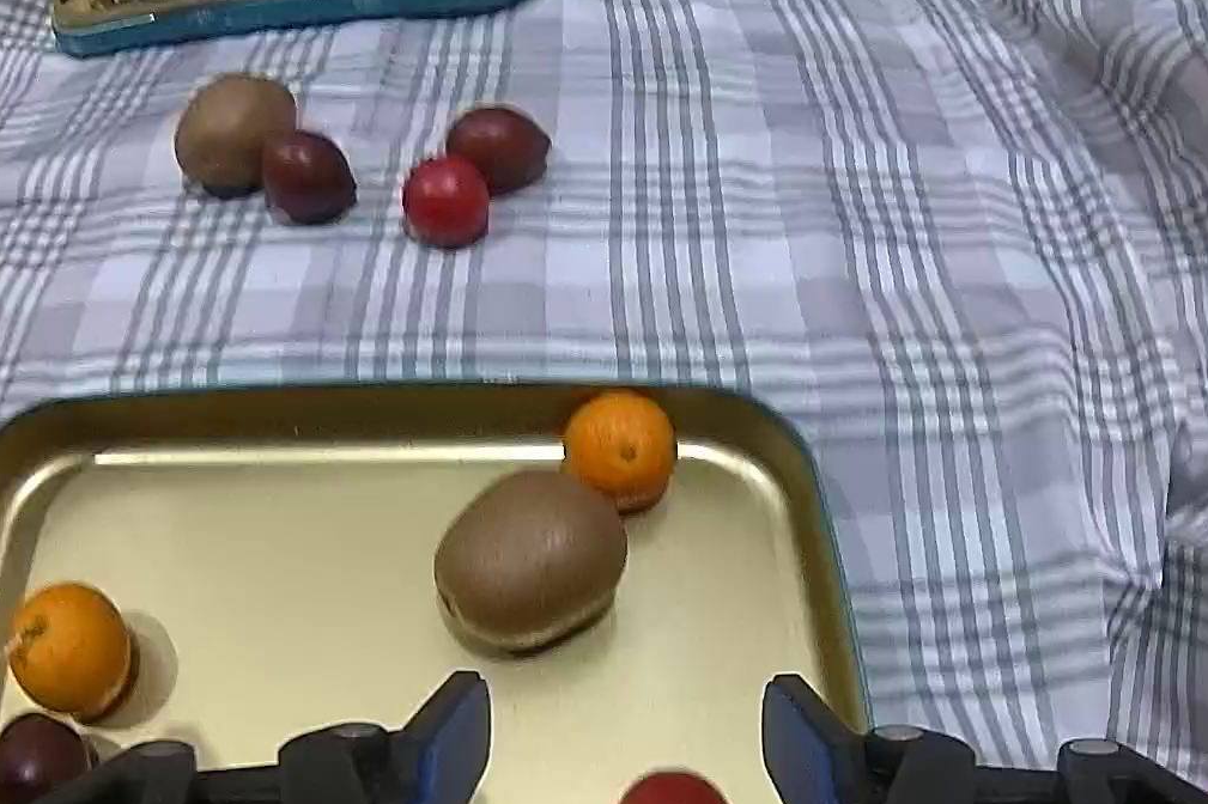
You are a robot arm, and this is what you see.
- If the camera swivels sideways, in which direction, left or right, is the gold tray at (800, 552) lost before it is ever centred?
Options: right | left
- left
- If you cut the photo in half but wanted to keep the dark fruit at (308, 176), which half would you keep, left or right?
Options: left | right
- left
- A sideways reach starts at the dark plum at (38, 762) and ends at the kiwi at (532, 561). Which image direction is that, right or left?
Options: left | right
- right
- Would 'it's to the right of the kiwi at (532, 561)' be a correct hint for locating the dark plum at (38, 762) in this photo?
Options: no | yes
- no
